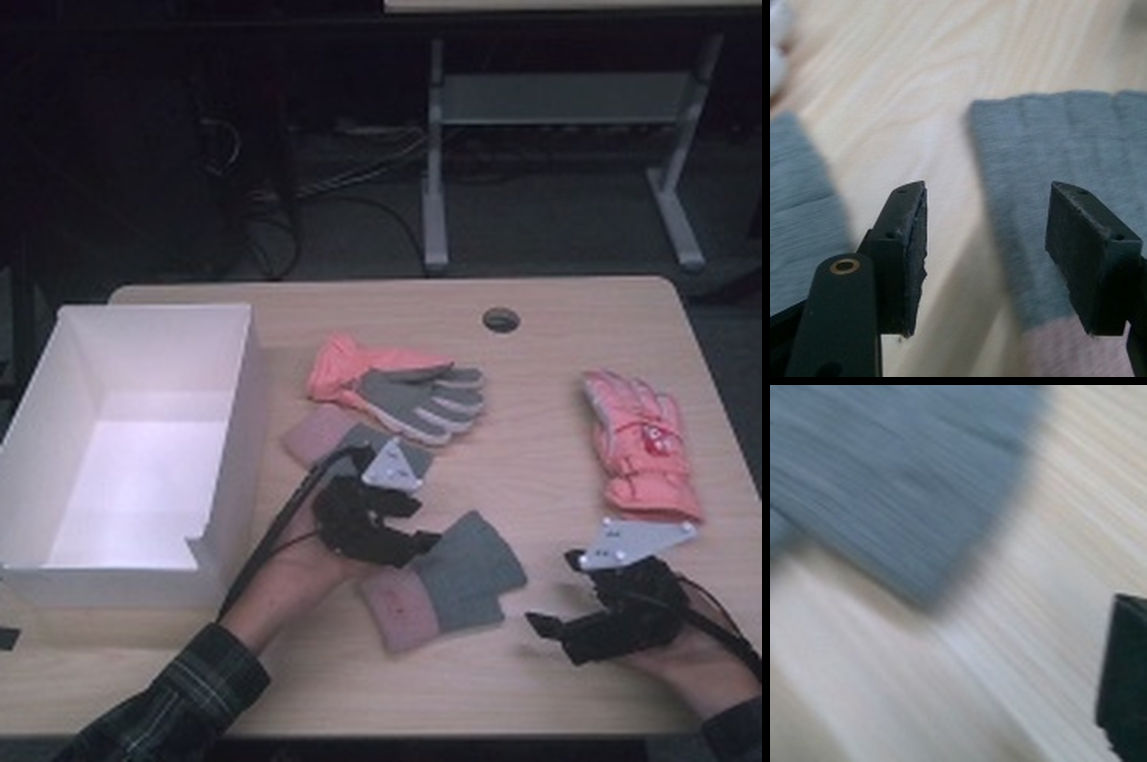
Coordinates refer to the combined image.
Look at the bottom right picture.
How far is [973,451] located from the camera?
0.521 feet

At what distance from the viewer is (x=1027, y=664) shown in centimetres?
13.4

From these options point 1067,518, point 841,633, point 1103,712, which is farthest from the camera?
point 1067,518

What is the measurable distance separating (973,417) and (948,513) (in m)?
0.031

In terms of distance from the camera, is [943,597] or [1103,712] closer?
[1103,712]

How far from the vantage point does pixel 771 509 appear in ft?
0.466

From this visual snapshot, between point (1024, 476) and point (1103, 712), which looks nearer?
point (1103, 712)

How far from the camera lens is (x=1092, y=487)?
159 mm

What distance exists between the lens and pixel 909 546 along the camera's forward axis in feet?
0.468

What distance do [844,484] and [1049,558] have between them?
0.051 metres

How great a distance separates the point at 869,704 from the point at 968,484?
60 mm

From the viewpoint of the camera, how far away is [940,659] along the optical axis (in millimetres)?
131

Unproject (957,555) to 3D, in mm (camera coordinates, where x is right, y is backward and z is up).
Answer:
(-1, -144, 4)

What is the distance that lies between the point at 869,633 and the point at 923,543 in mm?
26

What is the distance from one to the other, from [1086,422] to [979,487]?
0.036 meters

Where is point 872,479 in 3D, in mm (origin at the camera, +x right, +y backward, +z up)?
(-21, -150, 23)

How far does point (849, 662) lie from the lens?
12.8 cm

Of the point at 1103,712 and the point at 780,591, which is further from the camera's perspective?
the point at 780,591

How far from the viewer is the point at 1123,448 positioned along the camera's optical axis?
0.545 feet

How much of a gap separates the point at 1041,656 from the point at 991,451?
0.180 ft

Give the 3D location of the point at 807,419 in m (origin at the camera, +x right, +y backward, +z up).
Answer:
(-0.039, -0.157, 0.040)

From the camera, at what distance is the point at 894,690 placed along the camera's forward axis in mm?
127

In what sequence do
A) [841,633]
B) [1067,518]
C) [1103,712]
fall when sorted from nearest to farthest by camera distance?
1. [1103,712]
2. [841,633]
3. [1067,518]
